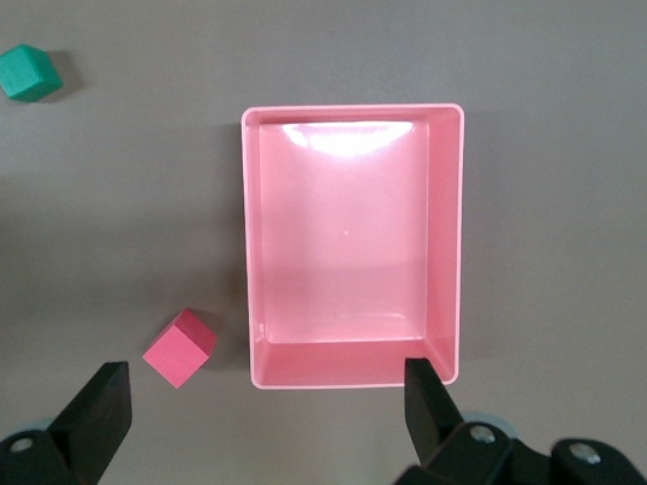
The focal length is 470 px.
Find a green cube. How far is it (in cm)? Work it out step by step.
Location: (24, 70)
Opposite edges: (12, 48), (39, 98)
Apparent size = √((39 - 12)² + (98 - 48)²) = 57 px
Actual size ≈ 6.4 cm
Distance from the camera = focal length · actual size / apparent size = 470 · 6.4 / 57 = 52.8 cm
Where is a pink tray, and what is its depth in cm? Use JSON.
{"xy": [352, 187], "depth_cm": 60.6}
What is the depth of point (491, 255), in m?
0.62
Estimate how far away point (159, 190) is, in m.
0.61
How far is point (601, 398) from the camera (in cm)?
64.4
